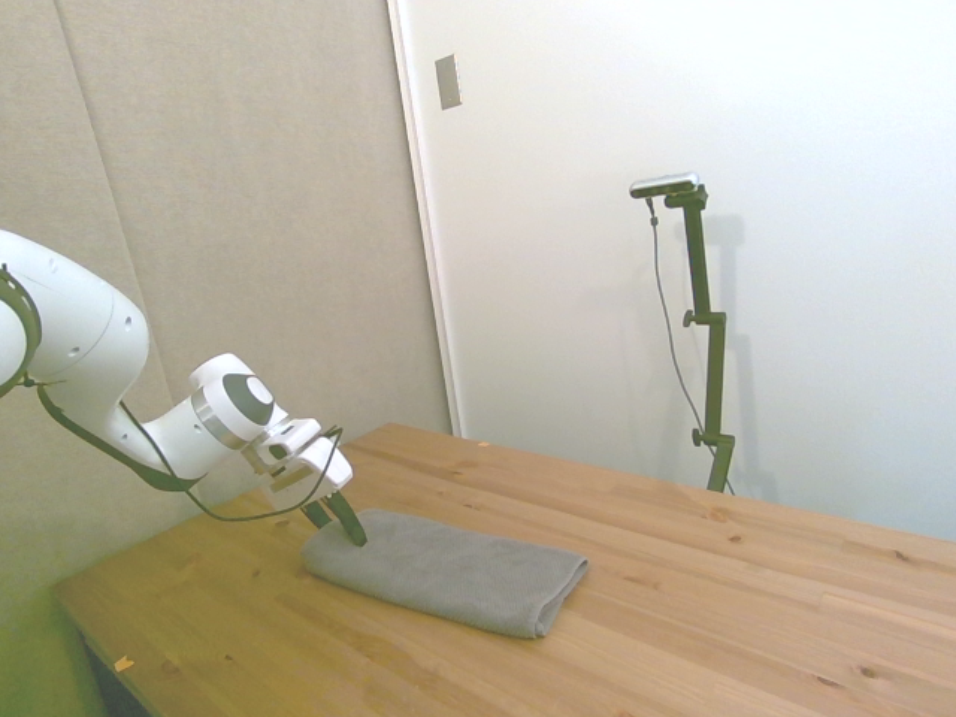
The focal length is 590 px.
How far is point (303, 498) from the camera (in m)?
0.890
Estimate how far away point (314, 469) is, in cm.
83.6
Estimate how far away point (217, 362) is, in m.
0.836
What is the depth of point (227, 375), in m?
0.779
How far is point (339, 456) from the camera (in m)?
0.845
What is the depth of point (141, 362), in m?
0.603
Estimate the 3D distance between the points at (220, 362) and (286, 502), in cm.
24.5
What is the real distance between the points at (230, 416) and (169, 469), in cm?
10.1
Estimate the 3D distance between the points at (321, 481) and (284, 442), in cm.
7.7
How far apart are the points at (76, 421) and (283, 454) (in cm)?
26.5
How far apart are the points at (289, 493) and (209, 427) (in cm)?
20.4
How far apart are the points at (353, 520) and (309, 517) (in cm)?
8.5
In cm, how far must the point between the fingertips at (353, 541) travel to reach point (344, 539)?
2.7
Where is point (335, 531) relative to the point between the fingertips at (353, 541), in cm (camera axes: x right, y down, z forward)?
-3.1, -1.2, 1.5
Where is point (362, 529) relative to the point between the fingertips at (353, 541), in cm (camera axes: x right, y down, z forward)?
1.8, -2.5, -2.1
